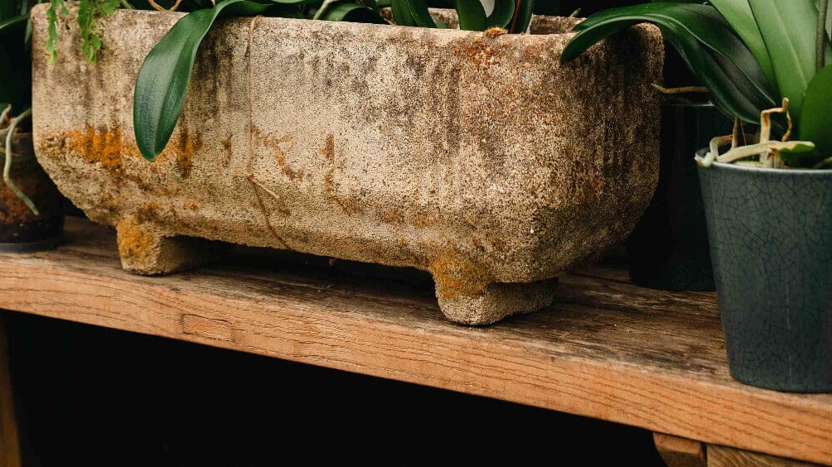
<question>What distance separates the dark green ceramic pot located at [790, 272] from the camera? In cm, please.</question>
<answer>105.1 centimeters</answer>
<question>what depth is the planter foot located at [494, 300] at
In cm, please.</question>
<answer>118.6 centimeters</answer>
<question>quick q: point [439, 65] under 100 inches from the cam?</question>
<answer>yes</answer>
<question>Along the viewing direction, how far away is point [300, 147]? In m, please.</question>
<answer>1.204 meters</answer>
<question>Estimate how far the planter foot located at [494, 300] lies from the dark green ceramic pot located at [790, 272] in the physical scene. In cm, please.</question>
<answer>22.1 centimeters</answer>
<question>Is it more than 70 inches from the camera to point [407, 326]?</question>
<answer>no</answer>
